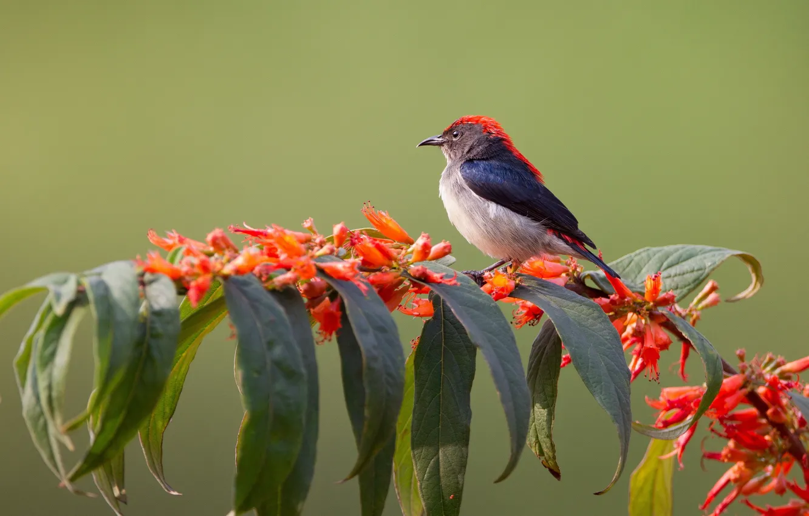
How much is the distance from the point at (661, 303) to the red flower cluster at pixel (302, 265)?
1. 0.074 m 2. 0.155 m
2.
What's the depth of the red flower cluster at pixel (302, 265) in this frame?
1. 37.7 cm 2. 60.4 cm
1.
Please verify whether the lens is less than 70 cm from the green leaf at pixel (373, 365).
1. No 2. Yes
2.
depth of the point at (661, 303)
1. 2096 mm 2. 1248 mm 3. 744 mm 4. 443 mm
4.
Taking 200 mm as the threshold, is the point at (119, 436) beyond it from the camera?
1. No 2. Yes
2.
